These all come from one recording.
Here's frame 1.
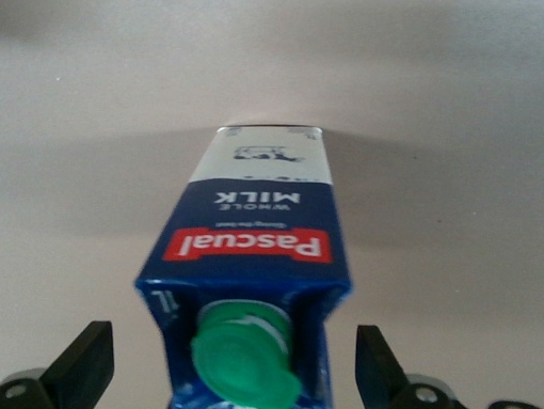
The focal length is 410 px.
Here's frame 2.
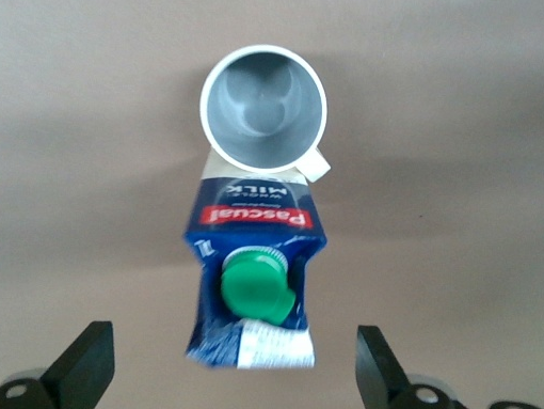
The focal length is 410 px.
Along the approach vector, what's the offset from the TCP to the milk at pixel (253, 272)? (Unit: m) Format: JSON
{"answer_m": 0.036}
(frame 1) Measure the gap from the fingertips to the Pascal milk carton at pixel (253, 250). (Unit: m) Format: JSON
{"answer_m": 0.050}
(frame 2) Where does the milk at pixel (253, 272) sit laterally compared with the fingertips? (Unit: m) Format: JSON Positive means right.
{"right_m": 0.006}
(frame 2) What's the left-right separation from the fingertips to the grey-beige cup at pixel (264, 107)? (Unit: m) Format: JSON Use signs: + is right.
{"right_m": 0.012}
